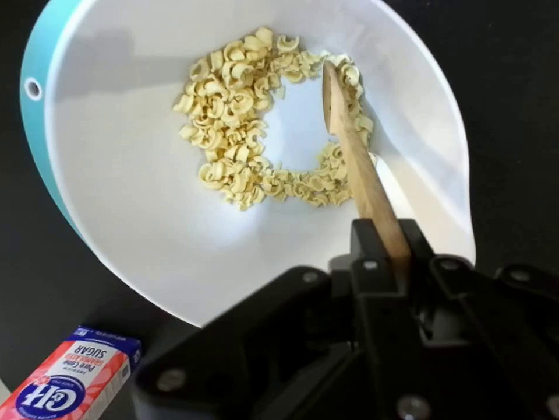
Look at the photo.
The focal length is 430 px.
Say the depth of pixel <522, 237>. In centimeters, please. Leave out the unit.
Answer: 42.1
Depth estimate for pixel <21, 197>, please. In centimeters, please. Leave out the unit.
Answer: 57.3
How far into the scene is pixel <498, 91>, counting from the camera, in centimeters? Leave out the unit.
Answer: 37.0
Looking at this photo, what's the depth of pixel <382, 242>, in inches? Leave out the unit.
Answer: 5.8
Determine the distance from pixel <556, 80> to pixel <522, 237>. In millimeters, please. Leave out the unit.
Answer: 156
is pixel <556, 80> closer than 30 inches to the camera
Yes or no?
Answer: yes
